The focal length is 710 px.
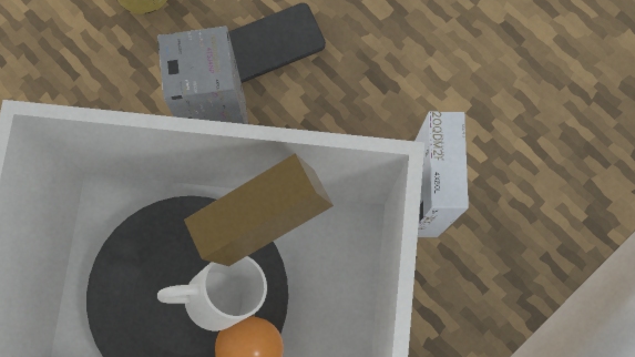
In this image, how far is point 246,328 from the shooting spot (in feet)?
2.419

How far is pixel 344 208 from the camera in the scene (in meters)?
0.860

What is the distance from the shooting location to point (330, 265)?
84.3cm

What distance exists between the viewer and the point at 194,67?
2.247 feet

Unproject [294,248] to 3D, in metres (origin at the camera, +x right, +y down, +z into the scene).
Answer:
(-0.028, 0.085, 0.848)

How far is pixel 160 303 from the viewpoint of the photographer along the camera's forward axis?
826 mm

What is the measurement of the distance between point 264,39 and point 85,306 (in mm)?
399

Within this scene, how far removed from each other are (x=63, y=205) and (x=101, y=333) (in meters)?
0.154

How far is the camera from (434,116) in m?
0.711

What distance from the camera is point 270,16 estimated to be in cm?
91.7

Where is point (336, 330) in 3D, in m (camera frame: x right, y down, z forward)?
(0.022, 0.178, 0.824)

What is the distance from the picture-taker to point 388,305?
68.7 cm

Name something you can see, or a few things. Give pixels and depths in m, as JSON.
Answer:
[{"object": "mug", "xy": [224, 292], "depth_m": 0.751}, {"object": "block", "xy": [258, 212], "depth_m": 0.620}, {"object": "box", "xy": [202, 75], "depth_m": 0.683}]
